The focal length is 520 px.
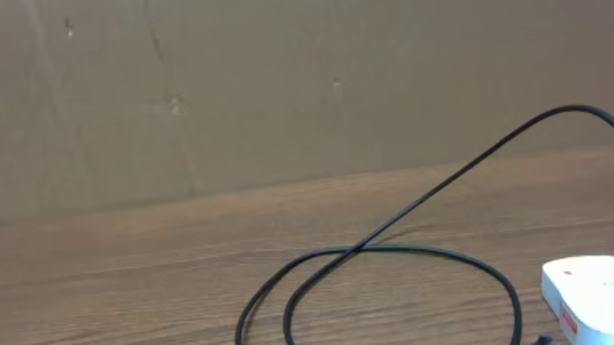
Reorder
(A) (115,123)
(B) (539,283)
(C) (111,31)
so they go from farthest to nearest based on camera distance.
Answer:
(A) (115,123), (C) (111,31), (B) (539,283)

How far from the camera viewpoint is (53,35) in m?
0.58

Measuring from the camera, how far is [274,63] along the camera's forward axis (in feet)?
1.94

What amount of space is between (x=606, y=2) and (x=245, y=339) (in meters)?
0.49

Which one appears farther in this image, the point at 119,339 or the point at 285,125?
the point at 285,125

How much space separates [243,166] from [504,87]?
0.31 metres

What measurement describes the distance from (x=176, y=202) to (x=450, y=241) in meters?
0.34

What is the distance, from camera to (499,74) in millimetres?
591

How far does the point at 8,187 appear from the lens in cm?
65.5

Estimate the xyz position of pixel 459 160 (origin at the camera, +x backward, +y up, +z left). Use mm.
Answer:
(-626, 13, -177)

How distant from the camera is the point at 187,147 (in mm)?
631

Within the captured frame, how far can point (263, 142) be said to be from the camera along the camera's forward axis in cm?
62.6

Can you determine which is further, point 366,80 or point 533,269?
point 366,80

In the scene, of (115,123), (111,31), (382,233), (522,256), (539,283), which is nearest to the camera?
(539,283)

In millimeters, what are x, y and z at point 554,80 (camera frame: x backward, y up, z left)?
(-592, 99, -268)

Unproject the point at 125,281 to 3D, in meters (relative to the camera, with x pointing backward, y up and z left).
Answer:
(-0.484, -0.106, 0.175)

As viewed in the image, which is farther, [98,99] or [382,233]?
[98,99]

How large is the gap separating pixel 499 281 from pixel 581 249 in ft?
0.26

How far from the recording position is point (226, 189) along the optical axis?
650 millimetres

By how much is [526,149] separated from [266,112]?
30.2 cm

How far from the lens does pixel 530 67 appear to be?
58.8 cm

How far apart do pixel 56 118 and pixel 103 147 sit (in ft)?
0.21

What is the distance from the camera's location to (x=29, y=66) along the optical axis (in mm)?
595
